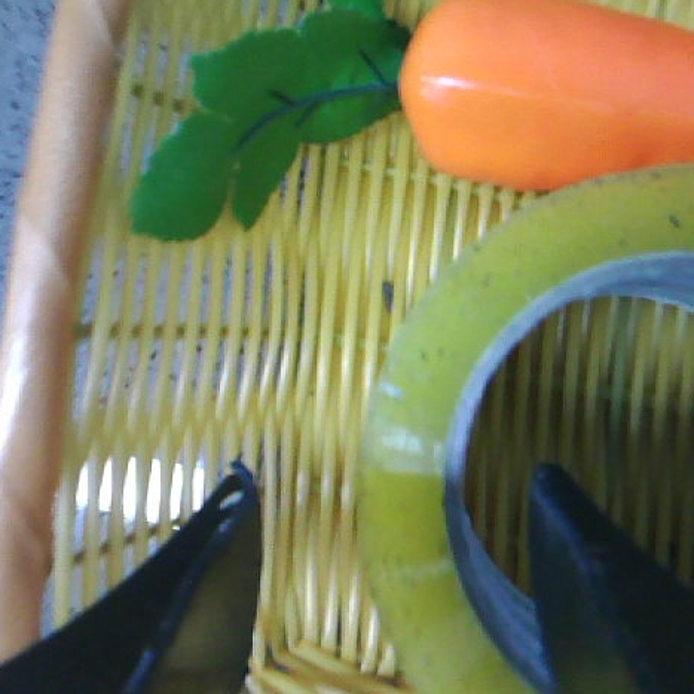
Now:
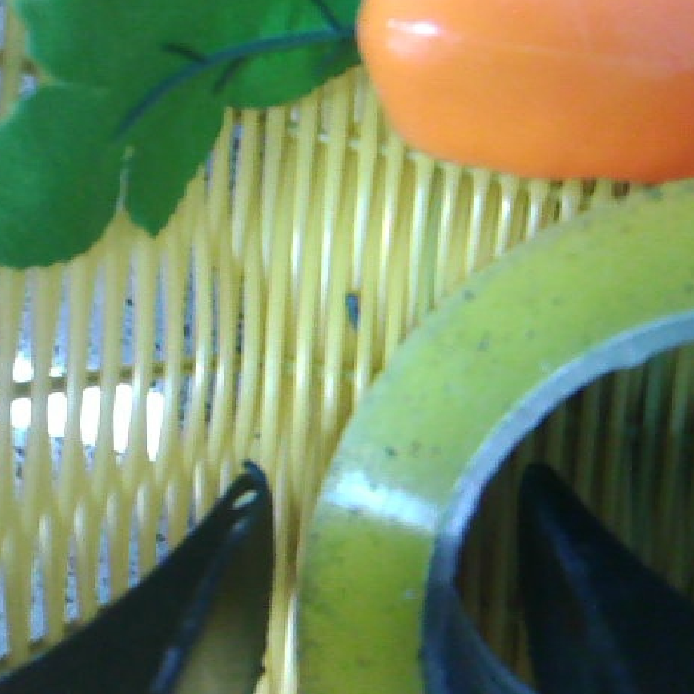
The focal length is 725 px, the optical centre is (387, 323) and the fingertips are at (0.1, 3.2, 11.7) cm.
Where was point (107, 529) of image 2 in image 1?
[205, 450]
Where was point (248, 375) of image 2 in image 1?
[307, 344]
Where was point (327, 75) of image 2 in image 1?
[374, 118]
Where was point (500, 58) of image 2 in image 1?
[497, 99]
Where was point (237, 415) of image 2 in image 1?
[298, 375]
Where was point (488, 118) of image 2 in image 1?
[490, 143]
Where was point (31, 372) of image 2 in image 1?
[165, 319]
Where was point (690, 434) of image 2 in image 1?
[648, 397]
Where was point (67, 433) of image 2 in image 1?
[184, 368]
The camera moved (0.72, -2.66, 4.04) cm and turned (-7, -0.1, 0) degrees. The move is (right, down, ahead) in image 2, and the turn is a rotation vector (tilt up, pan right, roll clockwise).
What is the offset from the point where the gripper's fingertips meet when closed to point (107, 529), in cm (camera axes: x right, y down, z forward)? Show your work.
Same point in image 1: (205, 450)
Lens distortion: small
Without the rotation = (205, 450) rotated by (7, 0.1, 0) degrees = (209, 360)
Disparity in y = 360 - 529 = -169 px
Pixels from centre = 360 - 323 = 37 px
Depth = (focal length × move down - pixels from centre × move ahead) / disparity = (725 × (-2.66) - 37 × 4.04) / (-169) = (-1928.5 - 149.48) / (-169) = -2077.98 / (-169) = 12.3 cm
Right of the camera = (x - centre x) × depth / focal length = (107 - 387) × 12.3 / 725 = -4.8 cm
Down from the camera = (y - centre y) × depth / focal length = (529 - 323) × 12.3 / 725 = 3.5 cm
From the fingertips = (right, down, depth) - fingertips = (-4.8, 3.5, 12.3) - (0.1, 3.2, 11.7) = (-4.9, 0.3, 0.6) cm
Between the fingers? maybe
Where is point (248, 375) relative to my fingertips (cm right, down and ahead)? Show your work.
Same point in image 1: (307, 344)
Lens distortion: small
Without the rotation = (307, 344) rotated by (7, 0.1, 0) degrees = (308, 255)
Disparity in y = 255 - 375 = -120 px
Pixels from centre = 255 - 323 = -68 px
Depth = (focal length × move down - pixels from centre × move ahead) / disparity = (725 × (-2.66) - (-68) × 4.04) / (-120) = (-1928.5 - (-274.72)) / (-120) = -1653.78 / (-120) = 13.8 cm
Right of the camera = (x - centre x) × depth / focal length = (248 - 387) × 13.8 / 725 = -2.6 cm
Down from the camera = (y - centre y) × depth / focal length = (375 - 323) × 13.8 / 725 = 1.0 cm
From the fingertips = (right, down, depth) - fingertips = (-2.6, 1.0, 13.8) - (0.1, 3.2, 11.7) = (-2.7, -2.2, 2.1) cm
Between the fingers? no
